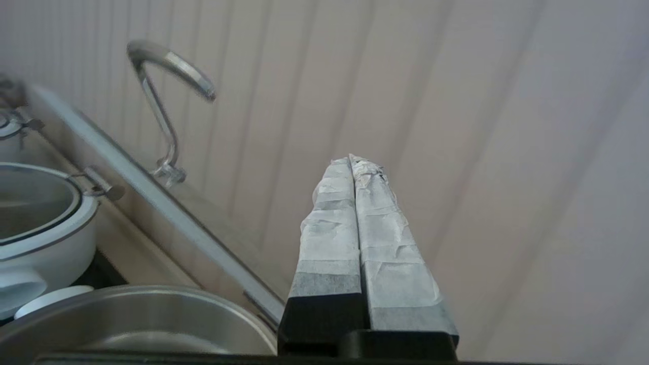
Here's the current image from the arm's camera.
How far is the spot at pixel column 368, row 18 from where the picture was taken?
32.8 centimeters.
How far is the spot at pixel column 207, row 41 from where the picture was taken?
47.6 centimeters.
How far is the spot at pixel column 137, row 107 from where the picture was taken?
62.6 centimeters.
